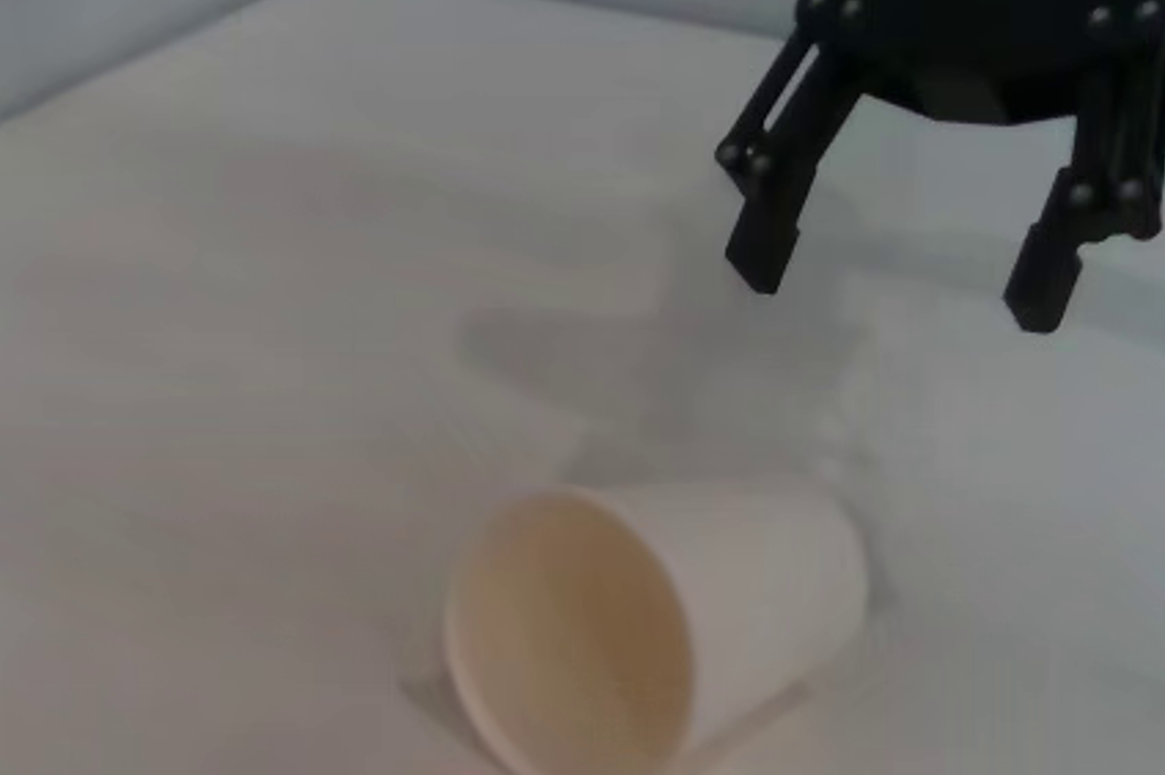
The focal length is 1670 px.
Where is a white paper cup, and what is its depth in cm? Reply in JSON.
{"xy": [630, 622], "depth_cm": 38.1}
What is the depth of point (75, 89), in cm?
73.2
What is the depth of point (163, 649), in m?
0.413
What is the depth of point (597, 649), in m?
0.391
